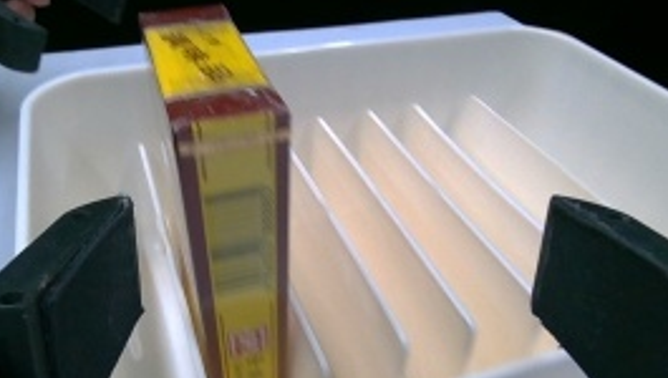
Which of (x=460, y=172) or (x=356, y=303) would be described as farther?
(x=460, y=172)

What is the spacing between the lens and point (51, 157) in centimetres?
19.3

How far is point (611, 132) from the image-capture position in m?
0.24

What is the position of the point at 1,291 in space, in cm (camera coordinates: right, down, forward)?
(-4.1, 1.3, 6.3)

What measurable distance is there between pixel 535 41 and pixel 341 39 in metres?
0.23

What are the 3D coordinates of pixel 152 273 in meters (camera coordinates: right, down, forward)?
(-0.082, 0.038, 0.241)

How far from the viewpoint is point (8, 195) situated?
286mm

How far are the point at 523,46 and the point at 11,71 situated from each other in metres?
0.35

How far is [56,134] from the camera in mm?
198

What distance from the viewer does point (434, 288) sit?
6.78 inches

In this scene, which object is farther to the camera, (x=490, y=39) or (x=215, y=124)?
(x=490, y=39)

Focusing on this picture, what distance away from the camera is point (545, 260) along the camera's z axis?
0.10 metres

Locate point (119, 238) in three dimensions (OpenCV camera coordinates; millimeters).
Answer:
(-35, 8, 86)

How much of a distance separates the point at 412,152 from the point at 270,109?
164mm

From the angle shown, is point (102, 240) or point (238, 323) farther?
point (238, 323)

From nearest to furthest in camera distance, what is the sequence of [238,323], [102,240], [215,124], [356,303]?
1. [102,240]
2. [215,124]
3. [238,323]
4. [356,303]

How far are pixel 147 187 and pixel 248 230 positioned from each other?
127 mm

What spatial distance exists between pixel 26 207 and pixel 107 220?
0.283 ft

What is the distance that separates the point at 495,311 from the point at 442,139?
0.293ft

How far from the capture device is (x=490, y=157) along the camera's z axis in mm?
268

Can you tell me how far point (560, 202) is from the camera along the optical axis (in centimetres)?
9.9

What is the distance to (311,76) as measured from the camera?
9.49 inches

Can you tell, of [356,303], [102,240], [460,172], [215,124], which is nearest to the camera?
[102,240]
